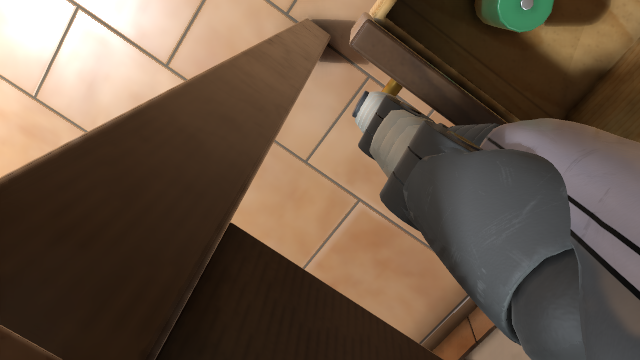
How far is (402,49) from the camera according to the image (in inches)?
8.06

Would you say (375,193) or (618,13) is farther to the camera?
(375,193)

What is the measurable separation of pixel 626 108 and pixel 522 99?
56 millimetres

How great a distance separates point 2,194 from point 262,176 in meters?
0.780

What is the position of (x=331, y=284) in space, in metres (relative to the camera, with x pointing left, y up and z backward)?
(-0.022, -0.202, -0.952)

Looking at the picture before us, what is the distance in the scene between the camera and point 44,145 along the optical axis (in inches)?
34.98

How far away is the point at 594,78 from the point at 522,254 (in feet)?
0.813

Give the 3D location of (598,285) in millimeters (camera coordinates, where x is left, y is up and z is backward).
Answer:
(-35, -13, -61)

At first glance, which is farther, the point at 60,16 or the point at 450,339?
the point at 450,339

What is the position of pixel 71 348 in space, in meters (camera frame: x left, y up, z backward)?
(0.043, -0.029, -0.084)

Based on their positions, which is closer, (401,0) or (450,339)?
(401,0)

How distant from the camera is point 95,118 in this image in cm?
86.4

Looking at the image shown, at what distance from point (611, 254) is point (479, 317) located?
3.057 ft

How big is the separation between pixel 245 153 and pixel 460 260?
0.125 metres

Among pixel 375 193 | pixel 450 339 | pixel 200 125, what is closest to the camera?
pixel 200 125

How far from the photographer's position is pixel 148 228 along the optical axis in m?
0.122

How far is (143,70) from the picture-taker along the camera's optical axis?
32.59 inches

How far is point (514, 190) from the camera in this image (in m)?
0.083

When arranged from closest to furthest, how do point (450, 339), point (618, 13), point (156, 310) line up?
point (156, 310) < point (618, 13) < point (450, 339)

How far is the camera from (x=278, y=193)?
0.891m

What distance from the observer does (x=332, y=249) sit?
3.034 feet

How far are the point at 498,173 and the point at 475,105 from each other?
13.2cm

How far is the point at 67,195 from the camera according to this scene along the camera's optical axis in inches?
4.48
